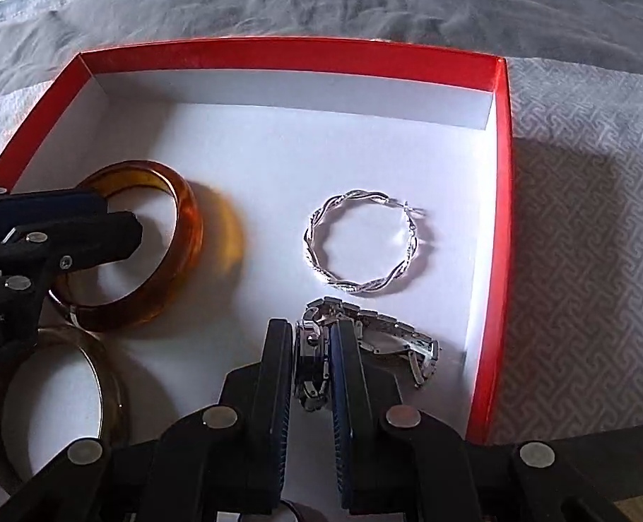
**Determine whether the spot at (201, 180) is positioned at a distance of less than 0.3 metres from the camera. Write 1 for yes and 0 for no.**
1

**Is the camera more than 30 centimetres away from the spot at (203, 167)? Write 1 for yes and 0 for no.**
0

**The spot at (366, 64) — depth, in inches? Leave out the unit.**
6.1

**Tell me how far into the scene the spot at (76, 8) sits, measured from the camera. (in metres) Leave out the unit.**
0.309

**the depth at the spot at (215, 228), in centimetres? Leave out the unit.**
16.3

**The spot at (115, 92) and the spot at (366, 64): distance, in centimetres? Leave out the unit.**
13.4

